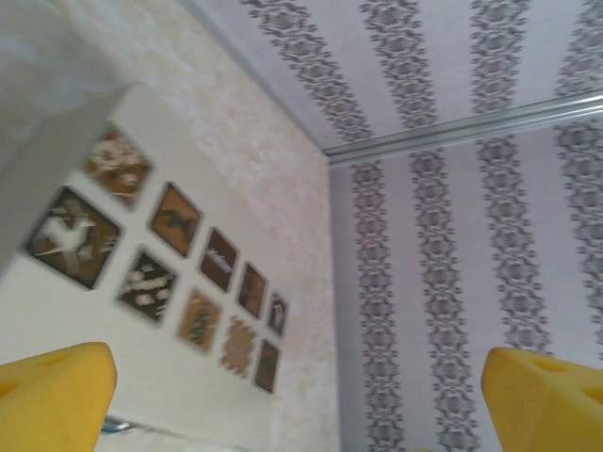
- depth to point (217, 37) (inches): 19.2
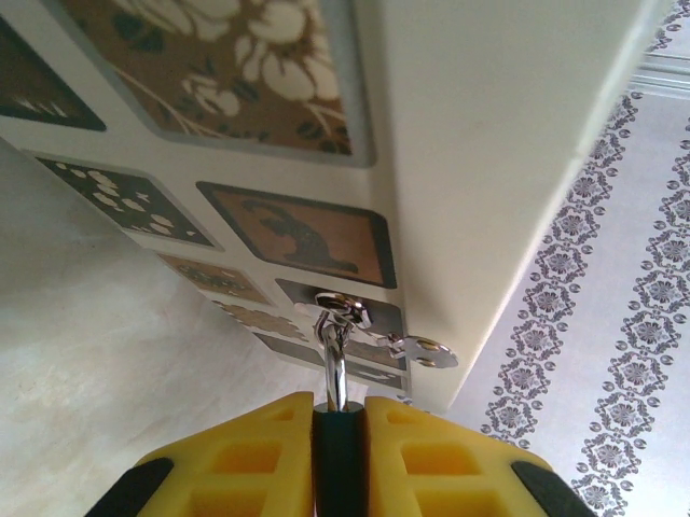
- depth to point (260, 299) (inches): 4.5
